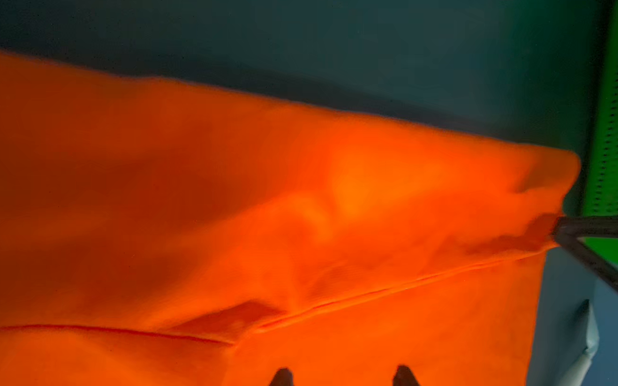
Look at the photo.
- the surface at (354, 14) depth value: 14.9 cm
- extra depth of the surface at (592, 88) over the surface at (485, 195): 12.4 cm
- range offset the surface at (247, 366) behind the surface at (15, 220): 4.9 cm
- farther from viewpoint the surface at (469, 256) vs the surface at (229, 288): The surface at (469, 256)
